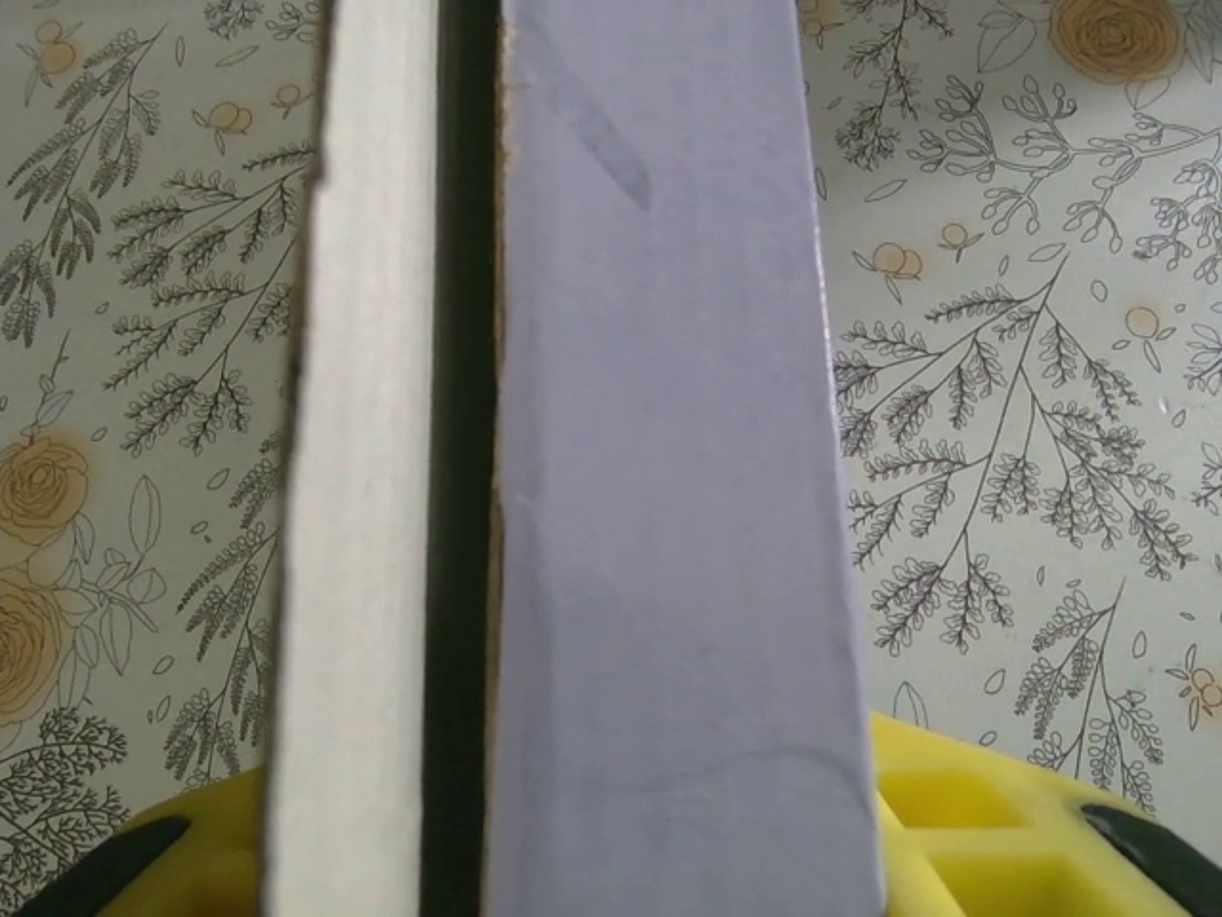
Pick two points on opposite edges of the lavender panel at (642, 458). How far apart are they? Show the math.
Actual size: about 2.6 cm
Edges: (499, 458), (839, 458)
Size in the image = 839 - 499 = 340 px
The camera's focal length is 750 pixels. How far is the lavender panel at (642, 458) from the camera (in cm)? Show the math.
Distance from the camera = focal length * actual size / size in the image = 750 * 2.6 / 340 = 5.7 cm
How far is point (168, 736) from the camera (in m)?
0.179
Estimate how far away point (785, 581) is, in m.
0.054
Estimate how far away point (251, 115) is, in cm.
22.4
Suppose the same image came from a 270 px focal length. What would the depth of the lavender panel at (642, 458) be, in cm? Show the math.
Distance from the camera = focal length * actual size / size in the image = 270 * 2.6 / 340 = 2.1 cm
